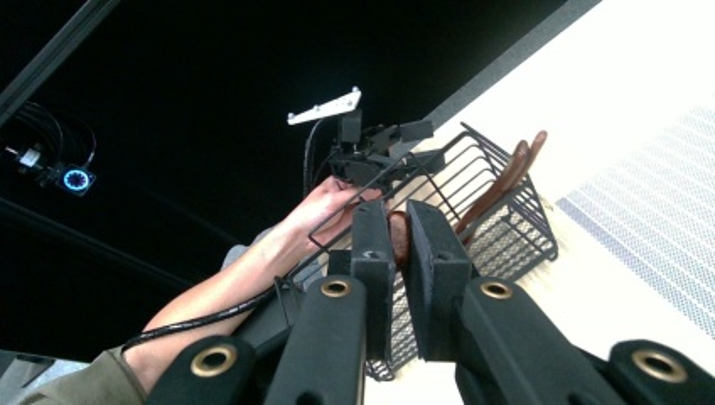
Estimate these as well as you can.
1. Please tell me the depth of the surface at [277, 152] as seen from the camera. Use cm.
The camera is 121.5 centimeters from the surface at [277, 152].
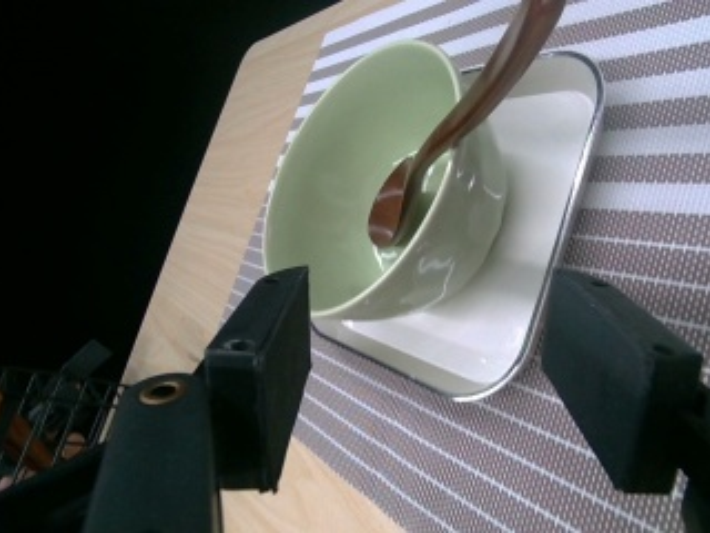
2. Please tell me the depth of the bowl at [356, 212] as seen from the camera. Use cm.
The camera is 26.3 centimeters from the bowl at [356, 212].
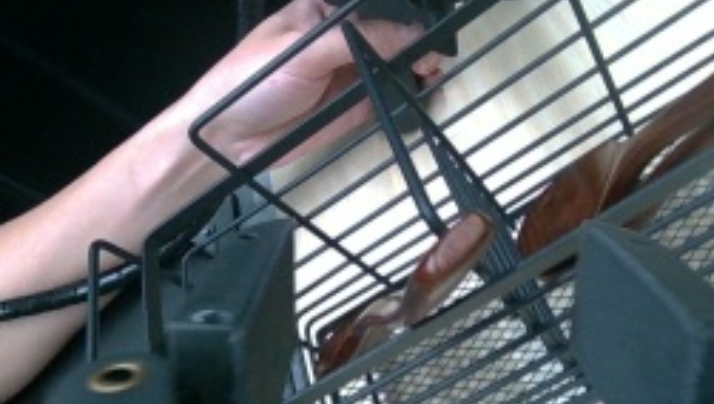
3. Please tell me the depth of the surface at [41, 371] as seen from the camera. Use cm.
The camera is 35.2 centimeters from the surface at [41, 371].
